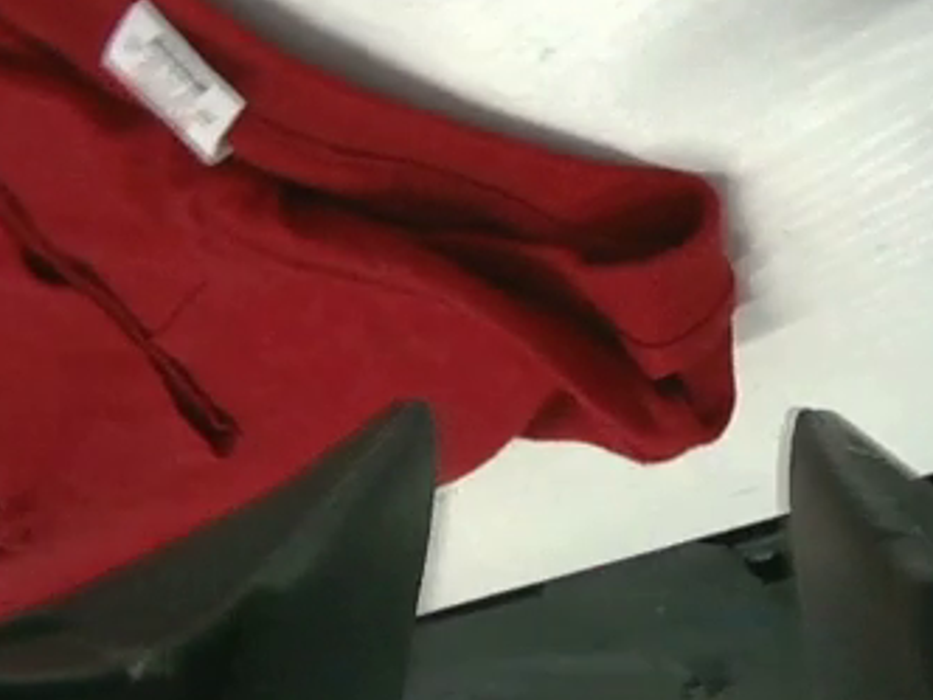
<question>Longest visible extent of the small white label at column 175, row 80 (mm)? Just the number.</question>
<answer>24</answer>
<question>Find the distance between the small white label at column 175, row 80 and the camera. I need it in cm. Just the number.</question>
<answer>19</answer>
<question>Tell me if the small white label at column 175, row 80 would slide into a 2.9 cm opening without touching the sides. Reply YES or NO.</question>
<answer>YES</answer>
